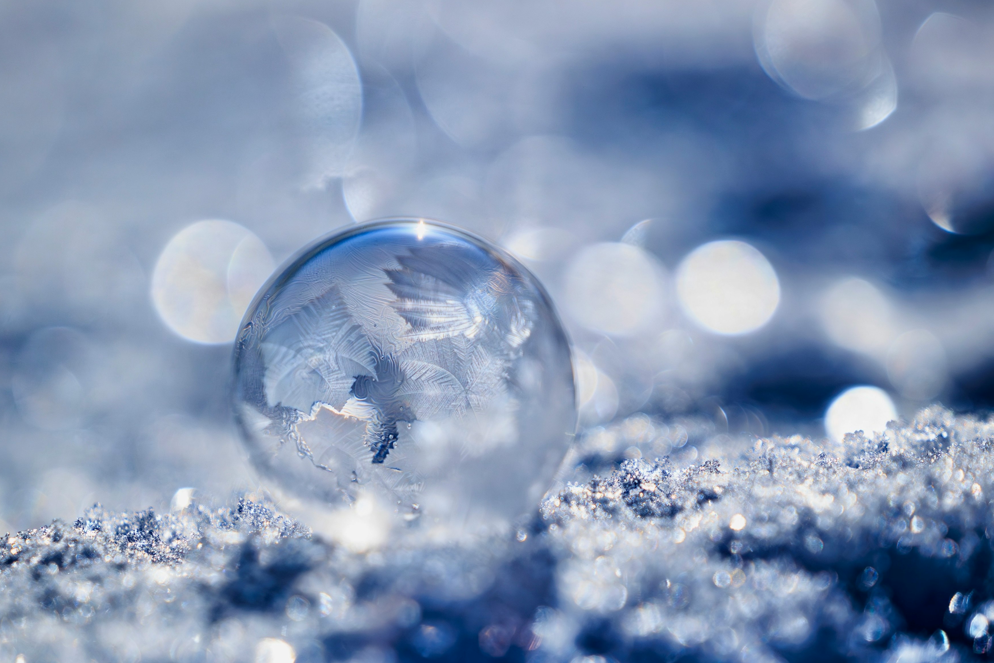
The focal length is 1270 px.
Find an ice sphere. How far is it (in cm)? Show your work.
Location: (404, 383)
Endpoints: (233, 360), (575, 409)
Size in pixels = √((575 - 233)² + (409 - 360)²) = 345 px
Physical size ≈ 3.5 cm
Distance from the camera = focal length × physical size / size in pixels = 1270 × 3.5 / 345 = 12.9 cm
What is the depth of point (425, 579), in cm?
13.5
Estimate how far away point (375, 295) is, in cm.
12.8
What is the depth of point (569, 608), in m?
0.133
